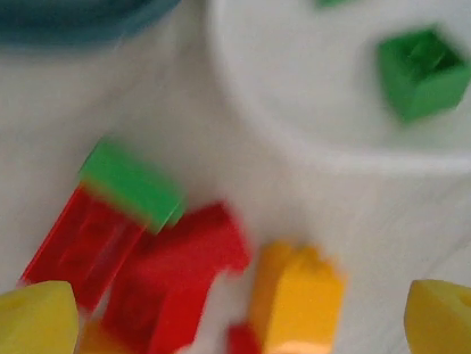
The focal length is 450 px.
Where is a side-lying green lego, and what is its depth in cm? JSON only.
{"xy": [121, 179], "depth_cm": 16.9}
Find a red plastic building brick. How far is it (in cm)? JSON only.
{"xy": [88, 245], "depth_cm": 17.9}
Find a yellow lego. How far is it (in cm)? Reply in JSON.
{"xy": [297, 296], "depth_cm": 19.1}
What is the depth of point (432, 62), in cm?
20.0
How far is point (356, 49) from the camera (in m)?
0.214
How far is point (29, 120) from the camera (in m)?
0.188
